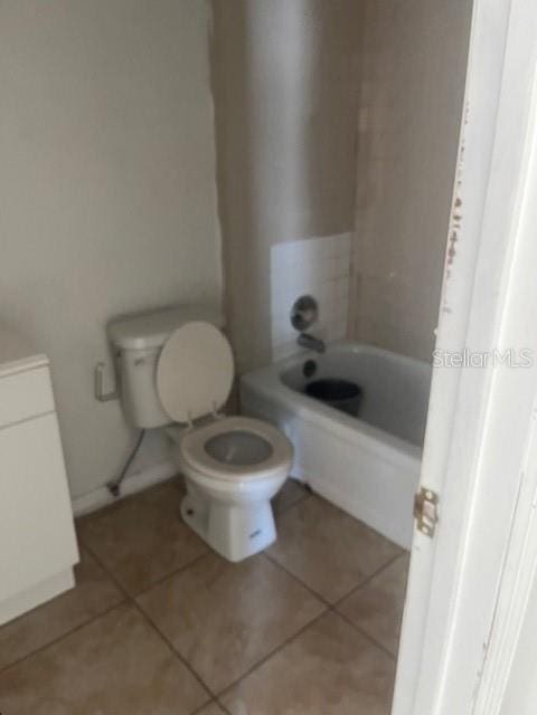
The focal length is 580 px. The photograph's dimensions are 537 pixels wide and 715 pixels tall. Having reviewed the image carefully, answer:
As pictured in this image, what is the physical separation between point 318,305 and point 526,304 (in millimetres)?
2111

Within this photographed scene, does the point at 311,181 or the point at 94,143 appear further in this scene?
the point at 311,181

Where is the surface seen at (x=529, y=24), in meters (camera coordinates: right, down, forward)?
(0.20, -0.25, 0.43)

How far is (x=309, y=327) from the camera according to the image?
261cm

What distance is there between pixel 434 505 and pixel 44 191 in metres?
1.56

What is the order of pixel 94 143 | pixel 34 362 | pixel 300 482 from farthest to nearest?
pixel 300 482 > pixel 94 143 > pixel 34 362

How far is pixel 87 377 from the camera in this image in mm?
2031

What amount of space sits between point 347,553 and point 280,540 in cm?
24

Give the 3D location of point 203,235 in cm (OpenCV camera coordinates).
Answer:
(-25, -46, 218)

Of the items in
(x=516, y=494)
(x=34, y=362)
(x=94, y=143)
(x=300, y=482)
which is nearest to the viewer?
(x=516, y=494)

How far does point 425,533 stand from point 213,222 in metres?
1.73

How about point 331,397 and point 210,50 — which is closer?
point 210,50

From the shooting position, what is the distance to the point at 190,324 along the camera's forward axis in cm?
201

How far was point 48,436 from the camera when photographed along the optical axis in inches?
61.9

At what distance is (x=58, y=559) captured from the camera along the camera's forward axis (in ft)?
5.63

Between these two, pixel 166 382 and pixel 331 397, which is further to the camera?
pixel 331 397

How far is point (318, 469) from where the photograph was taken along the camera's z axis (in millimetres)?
2238

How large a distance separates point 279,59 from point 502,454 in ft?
6.35

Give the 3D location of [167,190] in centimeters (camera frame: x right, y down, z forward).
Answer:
(-36, -59, 203)

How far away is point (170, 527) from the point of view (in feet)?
6.97

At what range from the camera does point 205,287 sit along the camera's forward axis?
88.5 inches

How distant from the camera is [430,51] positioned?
2.14 meters

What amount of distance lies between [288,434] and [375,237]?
37.8 inches
